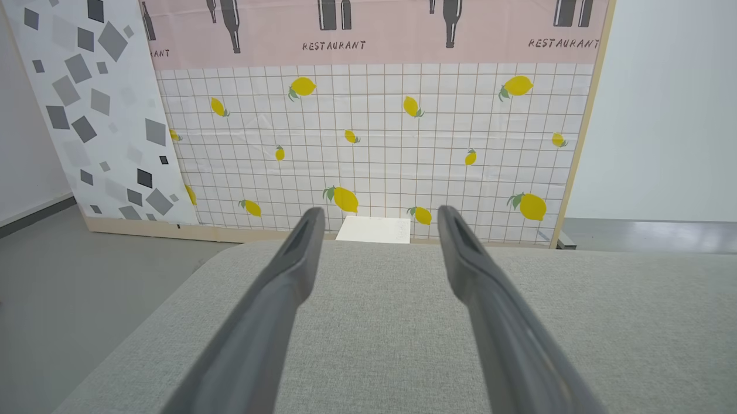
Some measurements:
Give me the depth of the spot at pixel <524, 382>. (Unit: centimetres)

5.4 centimeters.

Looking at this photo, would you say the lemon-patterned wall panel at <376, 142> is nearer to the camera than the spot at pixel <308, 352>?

No.

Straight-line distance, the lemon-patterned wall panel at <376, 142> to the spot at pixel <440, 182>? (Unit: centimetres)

23.6 centimeters.

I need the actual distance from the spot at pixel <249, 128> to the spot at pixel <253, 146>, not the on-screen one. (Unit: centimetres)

5.7 centimeters.

